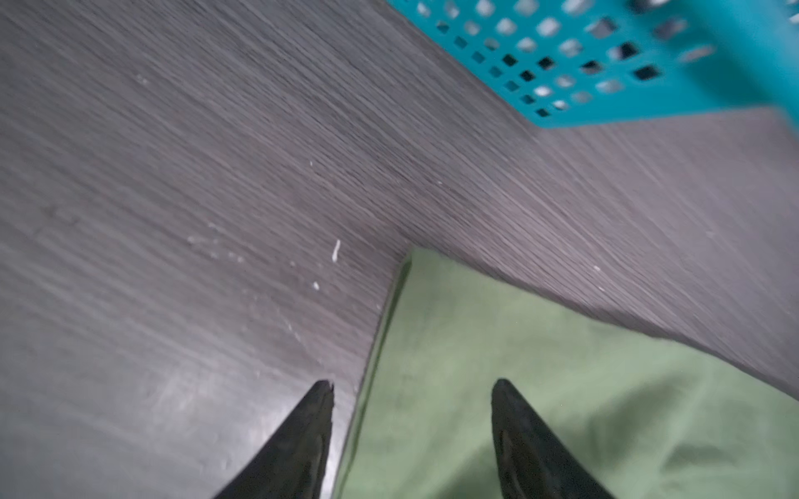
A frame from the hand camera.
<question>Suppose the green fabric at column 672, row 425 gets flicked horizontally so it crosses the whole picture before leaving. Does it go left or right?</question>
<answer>Left</answer>
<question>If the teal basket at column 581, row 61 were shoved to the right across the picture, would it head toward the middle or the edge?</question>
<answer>The edge</answer>
